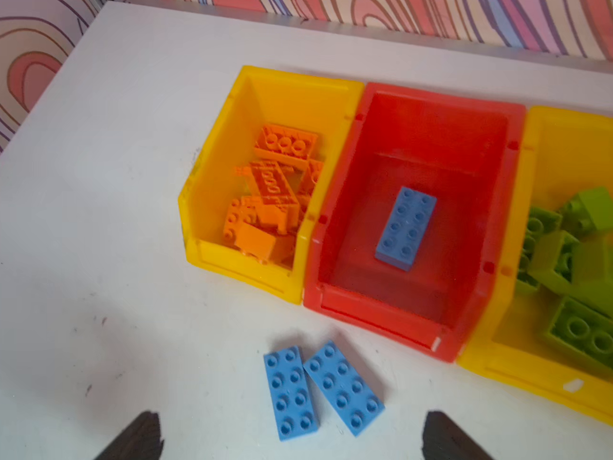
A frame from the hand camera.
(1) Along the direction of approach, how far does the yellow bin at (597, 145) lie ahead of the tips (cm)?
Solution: 17.8
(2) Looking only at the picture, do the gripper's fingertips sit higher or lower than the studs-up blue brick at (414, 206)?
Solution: lower
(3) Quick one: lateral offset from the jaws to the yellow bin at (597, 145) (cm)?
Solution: right 22.2
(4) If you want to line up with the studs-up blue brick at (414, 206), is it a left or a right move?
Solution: right
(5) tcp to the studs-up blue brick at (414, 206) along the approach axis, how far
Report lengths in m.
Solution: 0.217
